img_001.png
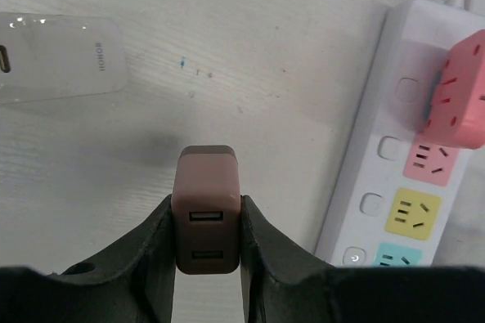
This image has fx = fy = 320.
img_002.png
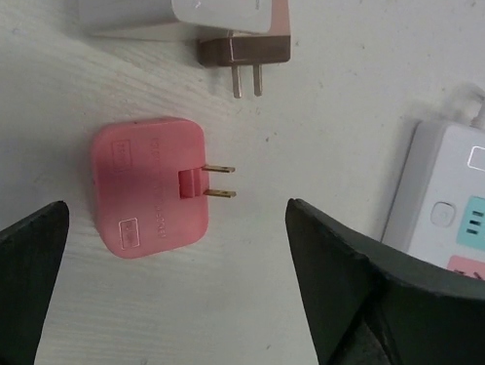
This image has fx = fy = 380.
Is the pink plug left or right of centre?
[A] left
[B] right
A
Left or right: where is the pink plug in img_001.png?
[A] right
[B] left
A
